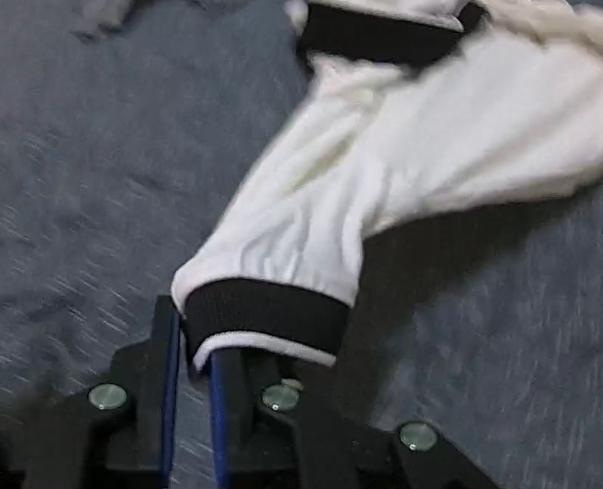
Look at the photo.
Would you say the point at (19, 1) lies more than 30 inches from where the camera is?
No
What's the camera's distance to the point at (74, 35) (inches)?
Roughly 16.0 inches
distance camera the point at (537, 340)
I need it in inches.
Roughly 8.7 inches
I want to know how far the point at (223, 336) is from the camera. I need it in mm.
Roughly 103 millimeters
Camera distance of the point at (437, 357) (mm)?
Roughly 223 millimeters
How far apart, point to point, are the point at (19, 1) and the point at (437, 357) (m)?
Roughly 0.712 meters
